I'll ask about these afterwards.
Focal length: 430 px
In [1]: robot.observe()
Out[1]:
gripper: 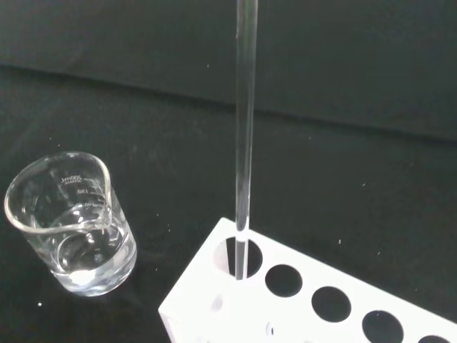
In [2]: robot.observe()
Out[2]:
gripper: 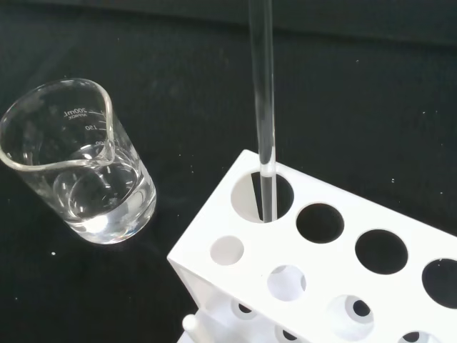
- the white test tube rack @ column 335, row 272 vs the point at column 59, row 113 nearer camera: white test tube rack @ column 335, row 272
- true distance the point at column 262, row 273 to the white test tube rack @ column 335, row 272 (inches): 1.2
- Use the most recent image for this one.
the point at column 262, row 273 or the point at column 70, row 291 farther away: point at column 70, row 291
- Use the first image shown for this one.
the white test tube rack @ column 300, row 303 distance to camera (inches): 9.4
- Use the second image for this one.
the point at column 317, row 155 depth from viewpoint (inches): 12.9
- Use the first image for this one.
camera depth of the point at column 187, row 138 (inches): 17.6
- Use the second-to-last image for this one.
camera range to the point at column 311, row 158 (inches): 16.7
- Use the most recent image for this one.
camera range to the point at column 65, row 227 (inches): 12.7
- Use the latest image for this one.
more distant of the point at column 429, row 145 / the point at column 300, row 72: point at column 300, row 72
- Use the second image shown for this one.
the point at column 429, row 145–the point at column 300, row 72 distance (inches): 4.8
